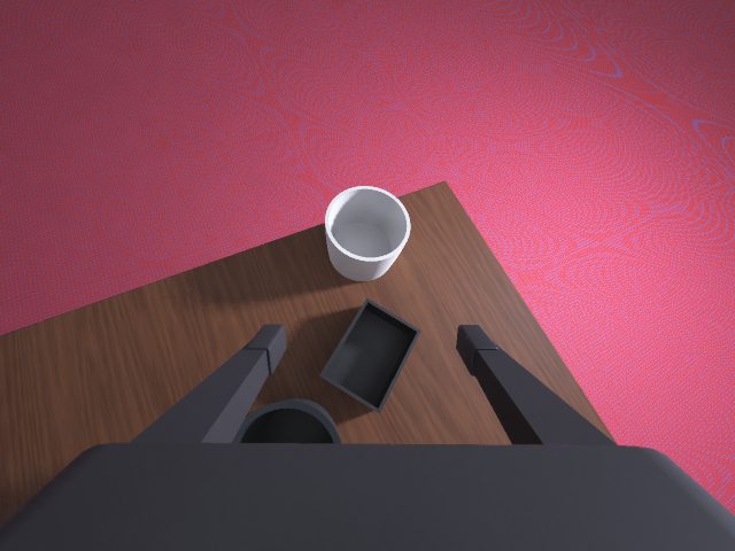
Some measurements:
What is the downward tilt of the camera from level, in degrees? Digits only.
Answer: 68
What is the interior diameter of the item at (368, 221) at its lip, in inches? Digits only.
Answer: 3
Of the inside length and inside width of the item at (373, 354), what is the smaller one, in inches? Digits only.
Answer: 2
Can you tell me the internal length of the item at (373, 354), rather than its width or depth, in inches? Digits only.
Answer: 3
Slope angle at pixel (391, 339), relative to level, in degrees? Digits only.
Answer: 0
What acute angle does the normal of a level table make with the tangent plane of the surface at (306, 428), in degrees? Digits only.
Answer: 90
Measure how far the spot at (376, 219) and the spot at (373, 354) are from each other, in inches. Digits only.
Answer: 6
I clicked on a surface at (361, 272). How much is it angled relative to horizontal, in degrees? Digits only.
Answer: 87
